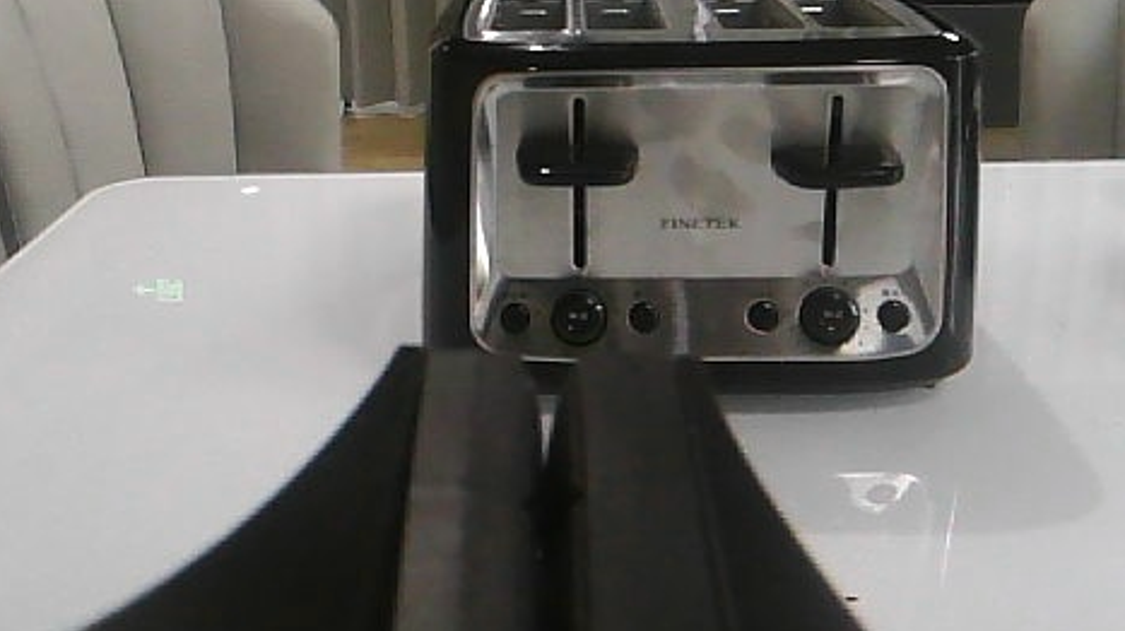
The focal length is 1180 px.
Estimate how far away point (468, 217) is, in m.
0.54
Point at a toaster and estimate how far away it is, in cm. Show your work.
Position in the image: (719, 172)
Opposite edges: (427, 183), (976, 183)
Size in the image = 976 - 427 = 549 px
True size ≈ 24.9 cm
Depth = focal length · true size / size in the image = 1180 · 24.9 / 549 = 53.5 cm
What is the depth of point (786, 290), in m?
0.55
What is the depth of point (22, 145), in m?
1.38
